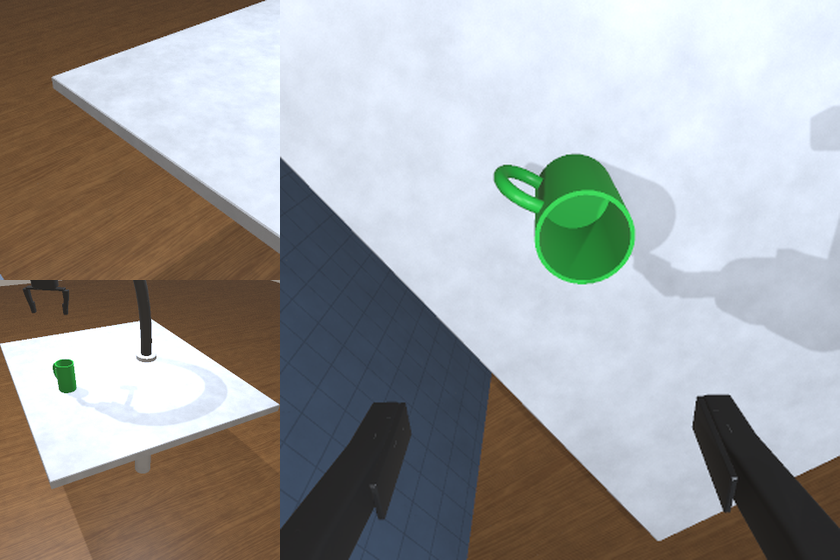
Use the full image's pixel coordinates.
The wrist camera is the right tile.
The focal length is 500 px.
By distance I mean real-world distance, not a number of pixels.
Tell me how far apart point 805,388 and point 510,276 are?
329 mm

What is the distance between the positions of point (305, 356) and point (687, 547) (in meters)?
1.487

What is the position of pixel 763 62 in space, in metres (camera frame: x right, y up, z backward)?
(0.154, 0.165, -0.384)

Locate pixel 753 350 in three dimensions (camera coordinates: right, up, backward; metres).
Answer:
(0.191, -0.070, -0.502)

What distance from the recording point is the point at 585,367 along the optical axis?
0.503 m

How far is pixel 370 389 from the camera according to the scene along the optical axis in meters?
0.855

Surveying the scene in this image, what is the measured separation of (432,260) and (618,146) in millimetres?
189

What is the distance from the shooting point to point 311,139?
0.393 metres

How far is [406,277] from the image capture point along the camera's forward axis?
1.478ft

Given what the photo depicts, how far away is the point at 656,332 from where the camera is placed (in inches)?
19.19

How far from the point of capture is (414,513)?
2.560 ft

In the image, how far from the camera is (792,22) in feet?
1.223

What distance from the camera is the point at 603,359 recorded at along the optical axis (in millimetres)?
499
